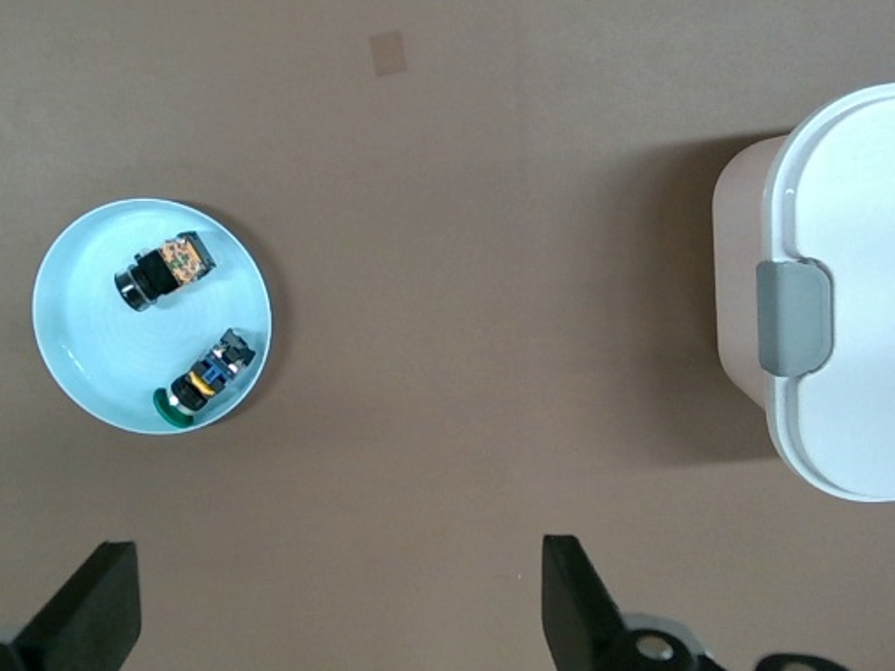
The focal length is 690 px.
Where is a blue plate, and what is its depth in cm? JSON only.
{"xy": [110, 354], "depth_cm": 55.0}
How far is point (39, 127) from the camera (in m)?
0.523
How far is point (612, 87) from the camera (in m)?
0.505
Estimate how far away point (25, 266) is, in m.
0.542
